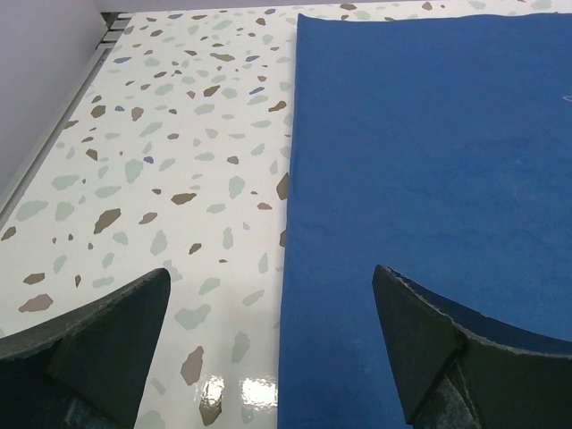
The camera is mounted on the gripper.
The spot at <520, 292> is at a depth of 0.21 metres.
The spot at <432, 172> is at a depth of 0.26 metres.
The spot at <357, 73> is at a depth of 0.34 metres.
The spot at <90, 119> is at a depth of 0.33 metres.
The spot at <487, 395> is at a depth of 0.07 metres.
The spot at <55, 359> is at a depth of 0.07 metres.
